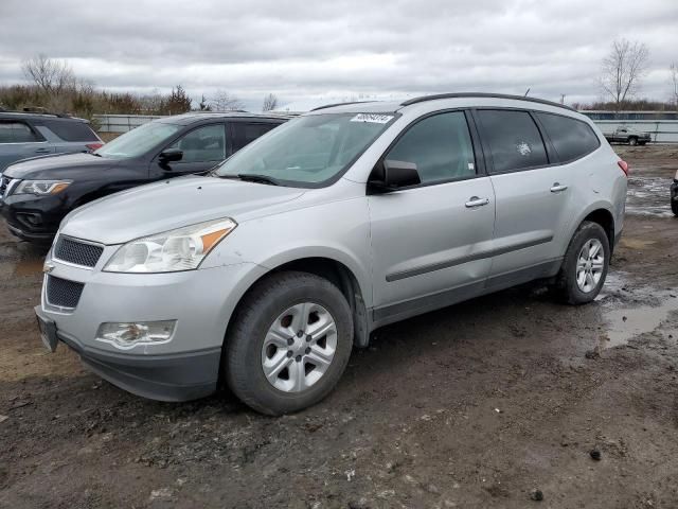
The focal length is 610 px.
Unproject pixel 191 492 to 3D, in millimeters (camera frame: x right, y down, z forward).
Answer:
(-656, 1055, 2686)

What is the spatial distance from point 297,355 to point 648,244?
21.9 feet

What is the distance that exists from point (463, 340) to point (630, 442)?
1.59 metres

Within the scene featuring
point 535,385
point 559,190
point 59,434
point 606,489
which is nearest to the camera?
point 606,489

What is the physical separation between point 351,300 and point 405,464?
1092 mm

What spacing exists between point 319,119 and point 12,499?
3098 millimetres

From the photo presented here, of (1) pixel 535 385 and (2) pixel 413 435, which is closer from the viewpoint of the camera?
(2) pixel 413 435

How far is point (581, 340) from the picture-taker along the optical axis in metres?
4.58

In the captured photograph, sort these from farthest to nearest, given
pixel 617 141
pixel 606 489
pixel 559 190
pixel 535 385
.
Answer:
pixel 617 141, pixel 559 190, pixel 535 385, pixel 606 489

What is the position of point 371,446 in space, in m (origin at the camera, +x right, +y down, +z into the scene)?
(0.16, 0.96, 3.04)

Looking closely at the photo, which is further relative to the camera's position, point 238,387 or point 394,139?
point 394,139

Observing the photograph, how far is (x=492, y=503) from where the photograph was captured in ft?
8.59

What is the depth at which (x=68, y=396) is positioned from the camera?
143 inches

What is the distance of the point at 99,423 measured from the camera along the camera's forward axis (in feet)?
10.8

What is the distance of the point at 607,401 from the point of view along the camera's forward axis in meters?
3.56

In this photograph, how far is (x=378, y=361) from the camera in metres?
4.17

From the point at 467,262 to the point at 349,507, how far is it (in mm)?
2076

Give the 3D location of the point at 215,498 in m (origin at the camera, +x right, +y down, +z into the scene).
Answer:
(-0.54, 1.07, 2.64)

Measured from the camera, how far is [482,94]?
15.4 feet

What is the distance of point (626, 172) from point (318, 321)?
3777mm

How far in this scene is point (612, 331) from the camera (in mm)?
4789

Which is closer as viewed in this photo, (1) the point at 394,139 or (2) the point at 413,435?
(2) the point at 413,435

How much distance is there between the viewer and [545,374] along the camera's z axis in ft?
12.9
